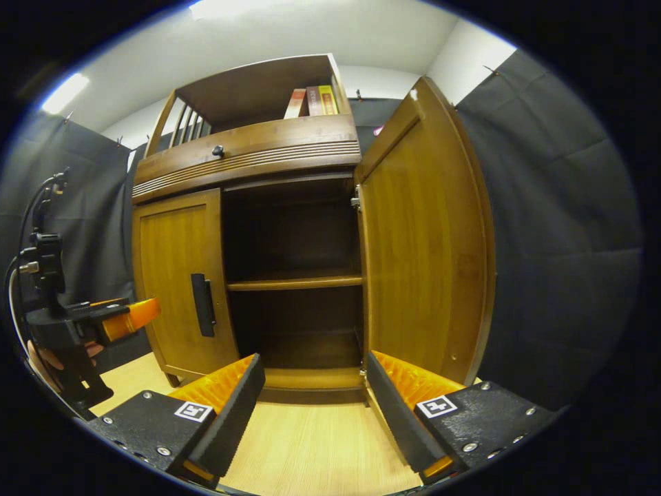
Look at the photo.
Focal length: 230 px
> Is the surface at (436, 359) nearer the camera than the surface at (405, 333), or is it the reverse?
The nearer one is the surface at (436, 359).
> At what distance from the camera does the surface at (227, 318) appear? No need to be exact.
Somewhere near 41 centimeters.
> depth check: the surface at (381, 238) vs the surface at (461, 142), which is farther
The surface at (381, 238), I'd say.
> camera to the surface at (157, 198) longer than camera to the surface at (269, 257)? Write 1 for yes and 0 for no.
0
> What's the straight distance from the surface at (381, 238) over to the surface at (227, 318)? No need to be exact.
I get 36 centimeters.
